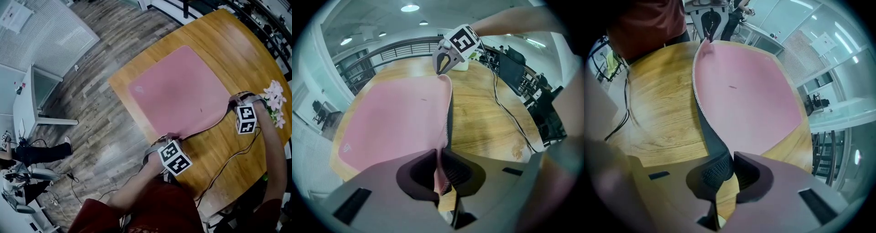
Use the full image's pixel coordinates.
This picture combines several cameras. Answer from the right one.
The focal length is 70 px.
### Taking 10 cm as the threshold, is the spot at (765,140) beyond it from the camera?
Yep.

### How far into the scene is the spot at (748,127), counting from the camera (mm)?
170

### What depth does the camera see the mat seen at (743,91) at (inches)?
7.3

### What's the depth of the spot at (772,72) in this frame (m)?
0.260

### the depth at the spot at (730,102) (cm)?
16.8

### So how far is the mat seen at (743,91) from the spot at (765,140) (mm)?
152

